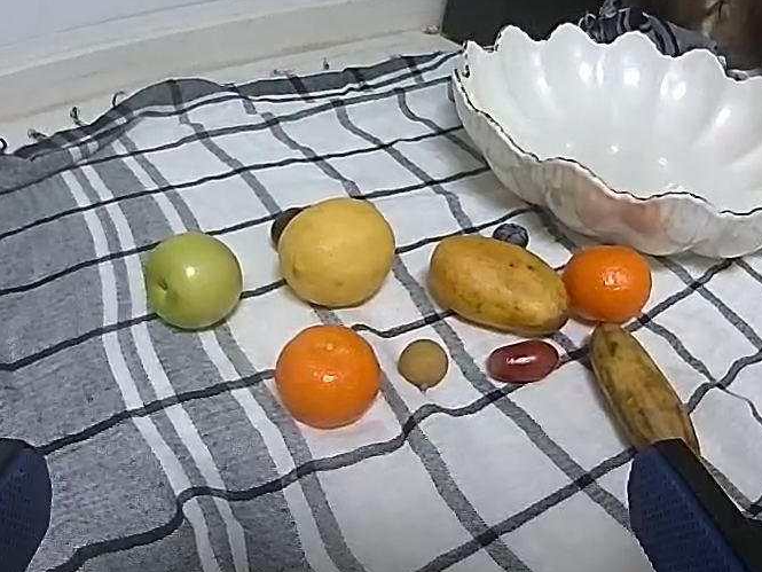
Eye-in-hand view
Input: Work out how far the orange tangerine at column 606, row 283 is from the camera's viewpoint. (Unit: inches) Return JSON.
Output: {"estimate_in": 13.5}
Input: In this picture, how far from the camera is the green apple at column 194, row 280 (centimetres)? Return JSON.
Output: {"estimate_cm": 33.5}
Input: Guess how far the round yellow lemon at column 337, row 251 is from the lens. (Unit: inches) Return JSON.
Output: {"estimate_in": 13.6}
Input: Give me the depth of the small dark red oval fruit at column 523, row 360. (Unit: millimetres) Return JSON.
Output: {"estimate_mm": 322}
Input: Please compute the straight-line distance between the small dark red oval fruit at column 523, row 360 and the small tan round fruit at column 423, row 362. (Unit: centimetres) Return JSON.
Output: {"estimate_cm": 4.8}
